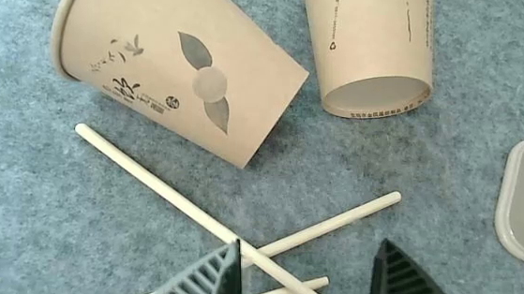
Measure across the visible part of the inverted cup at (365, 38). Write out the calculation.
Real size ≈ 5.1 cm
Endpoints: (311, 38), (432, 38)
Size in the image = 432 − 311 = 121 px
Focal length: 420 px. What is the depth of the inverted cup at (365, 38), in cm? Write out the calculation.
Distance = focal length × real size / size in the image = 420 × 5.1 / 121 = 17.7 cm
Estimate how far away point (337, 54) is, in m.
0.17
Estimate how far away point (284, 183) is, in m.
0.20
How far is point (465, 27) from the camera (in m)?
0.23
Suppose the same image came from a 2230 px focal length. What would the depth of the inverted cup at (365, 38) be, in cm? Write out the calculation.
Distance = focal length × real size / size in the image = 2230 × 5.1 / 121 = 94.0 cm
